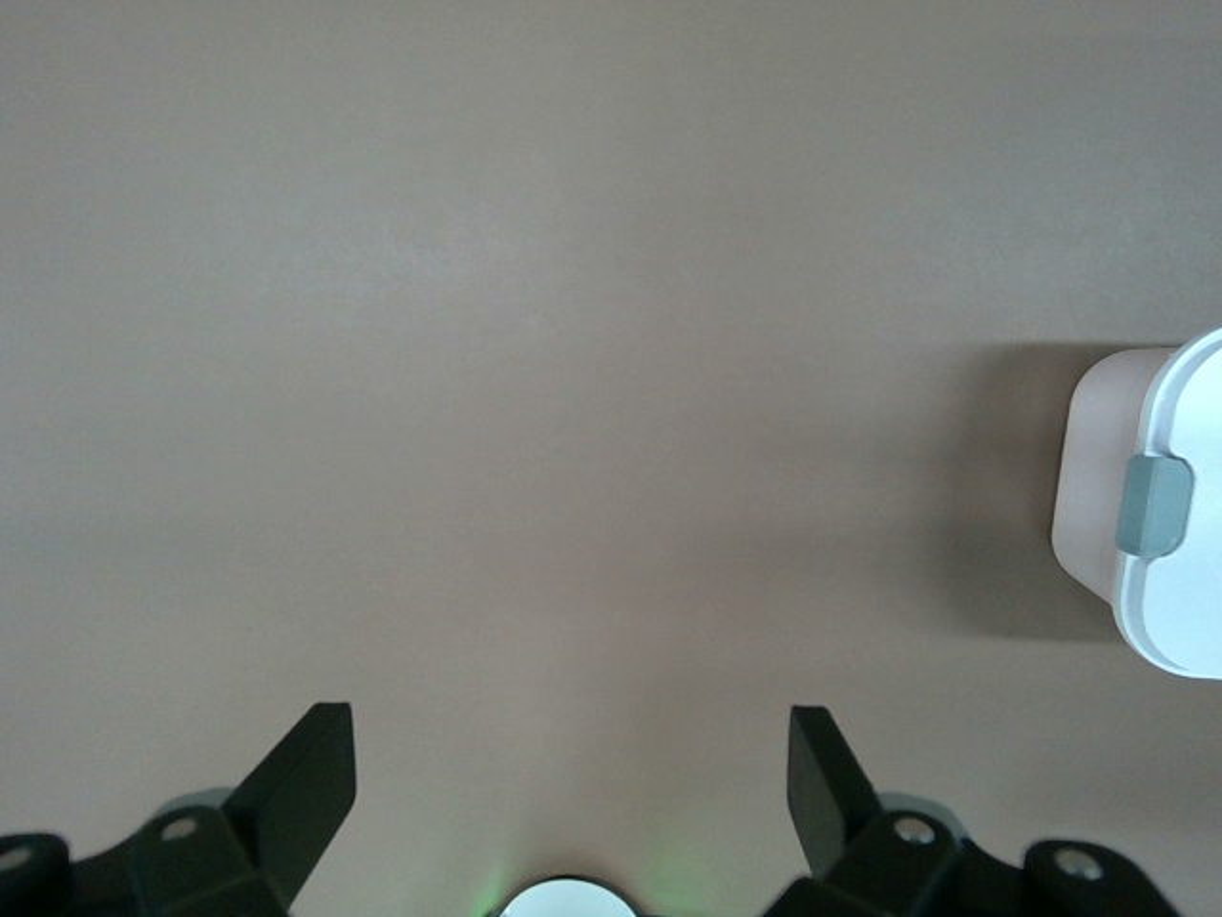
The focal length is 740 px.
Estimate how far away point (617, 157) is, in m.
0.589
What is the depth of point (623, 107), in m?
0.582
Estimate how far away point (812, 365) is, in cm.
61.2
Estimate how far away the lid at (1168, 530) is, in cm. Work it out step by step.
Real size ≈ 20.6 cm
Opposite edges: (1168, 360), (1168, 669)
Apparent size = 669 - 360 = 309 px
Distance from the camera = focal length * real size / apparent size = 740 * 20.6 / 309 = 49.3 cm
